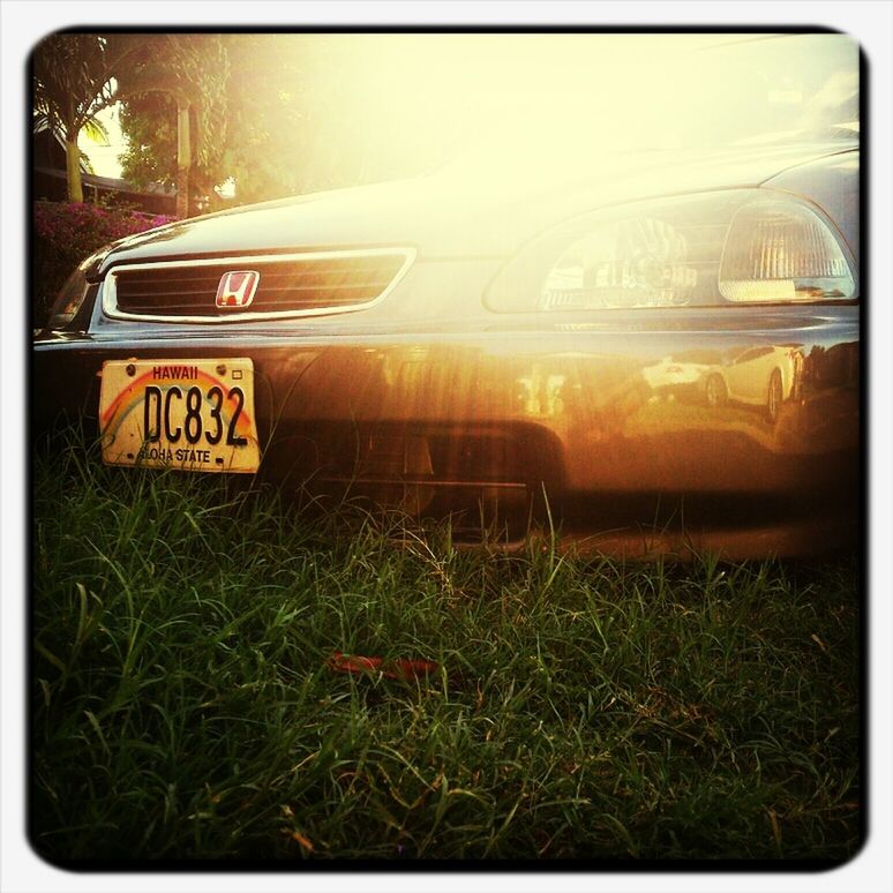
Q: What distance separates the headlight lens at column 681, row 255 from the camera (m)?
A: In camera coordinates, the headlight lens at column 681, row 255 has a depth of 1.90 m.
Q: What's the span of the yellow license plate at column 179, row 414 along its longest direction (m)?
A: Based on the photo, the length of the yellow license plate at column 179, row 414 is estimated at 0.26 m.
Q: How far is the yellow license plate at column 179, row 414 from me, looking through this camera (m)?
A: From where the picture was taken, the yellow license plate at column 179, row 414 is about 2.01 m away.
